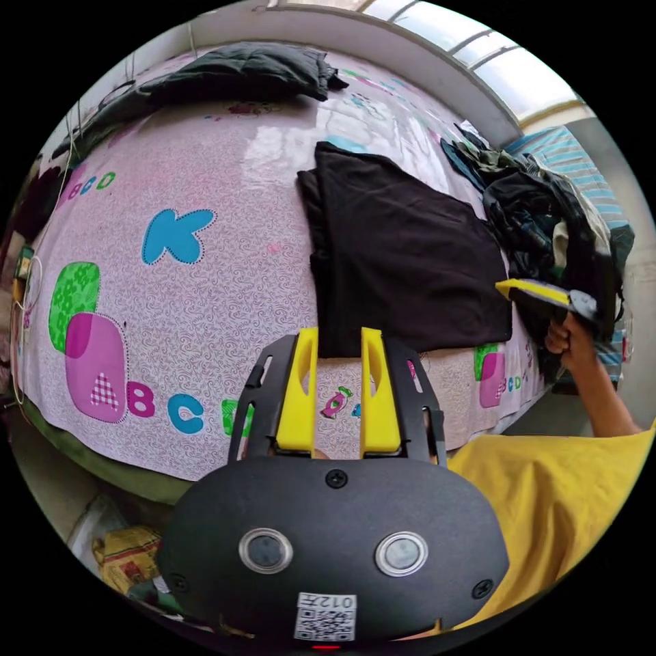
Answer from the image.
- The t-shirt located at (403, 256): how much farther than the pink bedsheet located at (206, 287)?
[1] 83 millimetres [2] 38 millimetres [3] 18 millimetres
- [1] 83 millimetres
- Camera-to-spot at (355, 426) range?
[1] 39 millimetres [2] 74 millimetres [3] 141 millimetres [4] 269 millimetres
- [4] 269 millimetres
- The spot at (223, 454) further away than the spot at (295, 162)?
[1] No [2] Yes
- [1] No
